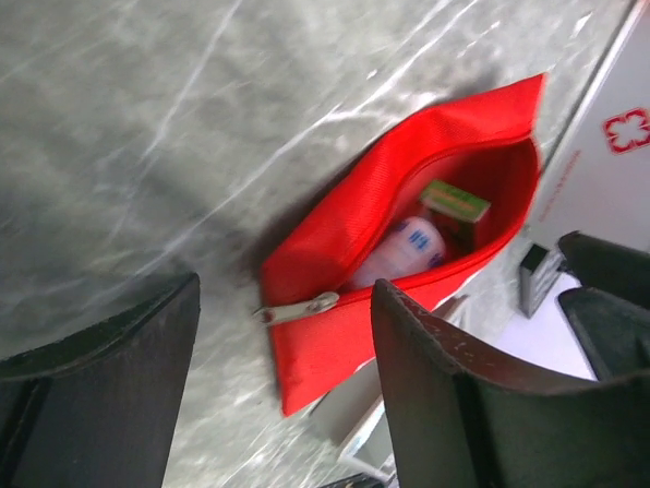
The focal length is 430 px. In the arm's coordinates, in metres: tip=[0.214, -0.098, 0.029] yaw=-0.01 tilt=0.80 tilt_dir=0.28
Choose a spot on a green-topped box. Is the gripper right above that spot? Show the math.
Green-topped box: at (454, 203)
Spot straight below the gripper: (275, 273)
Error right in the picture ~ 0.125 m
Error up in the picture ~ -0.029 m, ignoring height (the point only appears above the landing spot because of the viewpoint)
Picture right, in the arm's axes = (cos(yaw), sin(yaw)) = (cos(-0.01), sin(-0.01)) = (1.000, -0.010)
Picture up, in the arm's axes = (-sin(yaw), cos(yaw)) = (0.010, 1.000)
Move = error right * picture right + error up * picture up = 0.125 * (1.000, -0.010) + (-0.029) * (0.010, 1.000) = (0.125, -0.030) m
Target = tip + move = (0.214, -0.098) + (0.125, -0.030) = (0.339, -0.128) m
Distance to move = sqrt(0.125**2 + (-0.030)**2) = 0.129 m
Lined up (within 0.02 m)? 0.129 >= 0.02, so no
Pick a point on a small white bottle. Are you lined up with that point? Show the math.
Small white bottle: at (405, 250)
Spot straight below the gripper: (275, 273)
Error right in the picture ~ 0.082 m
Error up in the picture ~ -0.037 m, ignoring height (the point only appears above the landing spot because of the viewpoint)
Picture right, in the arm's axes = (cos(yaw), sin(yaw)) = (cos(-0.01), sin(-0.01)) = (1.000, -0.010)
Picture up, in the arm's axes = (-sin(yaw), cos(yaw)) = (0.010, 1.000)
Move = error right * picture right + error up * picture up = 0.082 * (1.000, -0.010) + (-0.037) * (0.010, 1.000) = (0.082, -0.038) m
Target = tip + move = (0.214, -0.098) + (0.082, -0.038) = (0.296, -0.136) m
Distance to move = sqrt(0.082**2 + (-0.038)**2) = 0.090 m
Lined up (within 0.02 m)? 0.090 >= 0.02, so no
